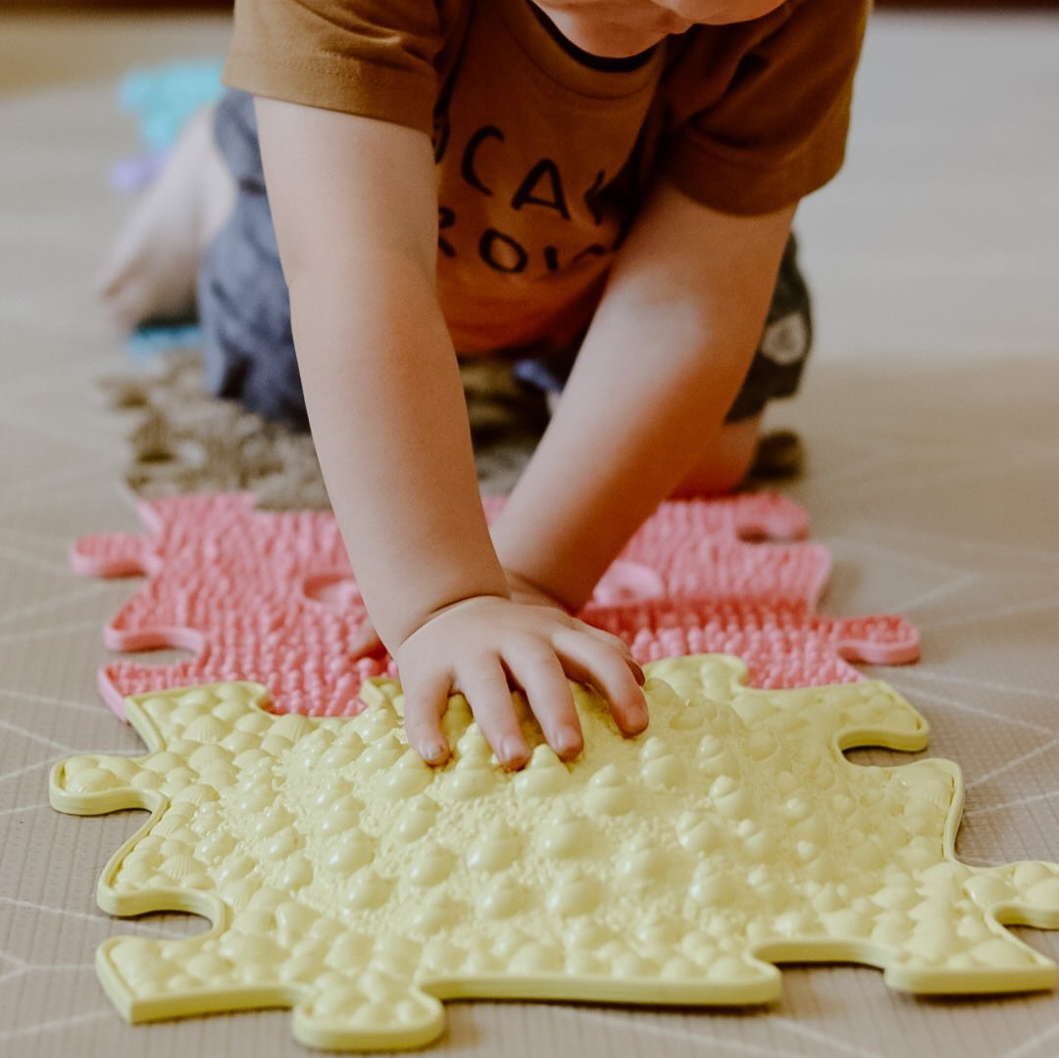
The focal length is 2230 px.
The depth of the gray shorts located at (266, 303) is 918 mm.
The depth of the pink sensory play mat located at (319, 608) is 764 mm.
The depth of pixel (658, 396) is 744 mm.
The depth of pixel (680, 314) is 753 mm.
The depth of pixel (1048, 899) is 631 mm.
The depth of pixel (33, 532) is 817 mm.
